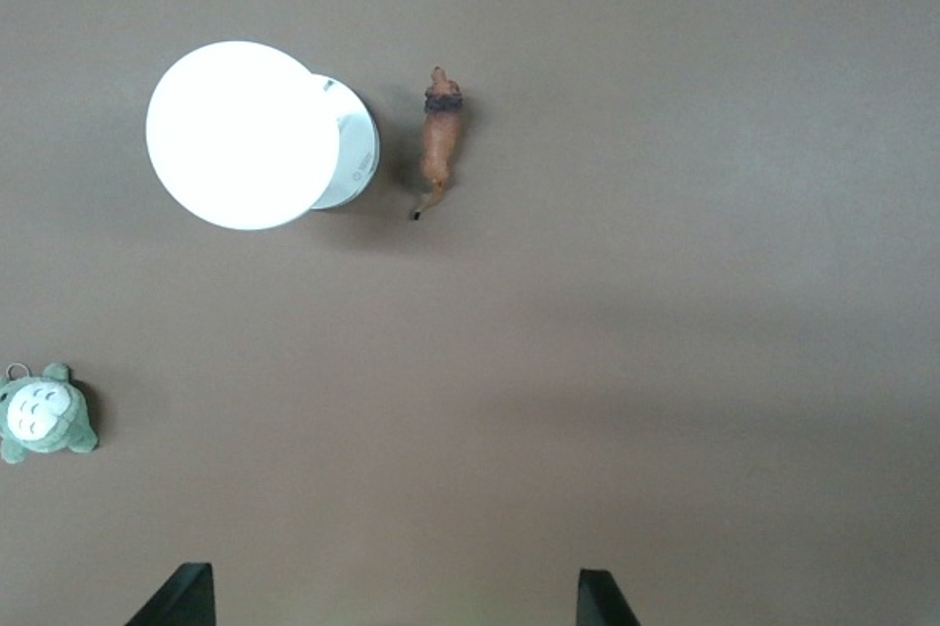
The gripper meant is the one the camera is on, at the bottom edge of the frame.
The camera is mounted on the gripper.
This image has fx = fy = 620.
The white round lamp: lateral and vertical shift needed to align the TCP? (in centimetres) No need to be exact. Say it as you would aloud.
ten centimetres to the left; nineteen centimetres up
What is the remaining forward travel for the fingers to reach the white round lamp? (in centimetres) No need to be exact. Say it as you would aloud.
twenty-three centimetres
